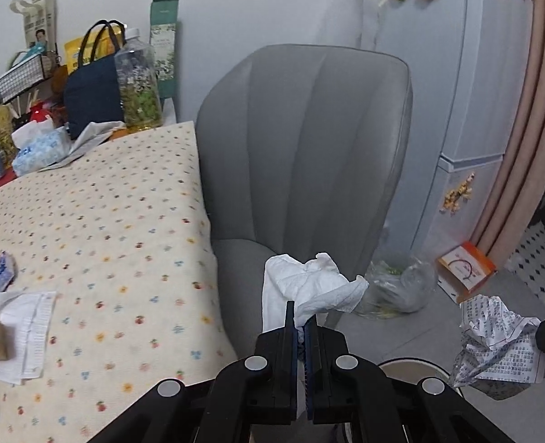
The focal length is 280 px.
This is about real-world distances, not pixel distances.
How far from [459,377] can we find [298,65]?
1.868 ft

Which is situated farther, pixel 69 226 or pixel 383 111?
pixel 383 111

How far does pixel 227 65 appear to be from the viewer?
0.885m

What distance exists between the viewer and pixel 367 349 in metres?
0.868

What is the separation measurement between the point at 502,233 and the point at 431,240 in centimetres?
43.2

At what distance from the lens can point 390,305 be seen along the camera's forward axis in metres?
0.899

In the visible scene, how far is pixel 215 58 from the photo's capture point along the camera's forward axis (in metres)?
0.855

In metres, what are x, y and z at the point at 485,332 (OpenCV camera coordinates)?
(0.118, 0.061, 0.113)

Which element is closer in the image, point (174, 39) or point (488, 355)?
point (488, 355)

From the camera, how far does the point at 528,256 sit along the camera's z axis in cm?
113.7

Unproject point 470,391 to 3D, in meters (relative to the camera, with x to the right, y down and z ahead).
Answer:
(0.696, 0.604, 0.667)

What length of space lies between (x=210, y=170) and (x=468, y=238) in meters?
1.219

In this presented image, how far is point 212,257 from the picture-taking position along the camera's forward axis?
0.907 feet

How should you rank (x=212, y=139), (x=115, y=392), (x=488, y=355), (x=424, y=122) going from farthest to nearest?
(x=424, y=122) → (x=212, y=139) → (x=115, y=392) → (x=488, y=355)

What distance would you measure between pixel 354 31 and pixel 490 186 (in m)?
0.871

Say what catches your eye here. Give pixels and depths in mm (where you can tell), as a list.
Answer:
- receipt (26, 334)
- grey chair (307, 139): 512 mm
- dotted tablecloth (117, 229): 270 mm
- crumpled white tissue (304, 281): 128 mm

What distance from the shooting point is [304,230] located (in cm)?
56.5

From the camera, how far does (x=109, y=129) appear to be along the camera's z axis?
1.832 ft
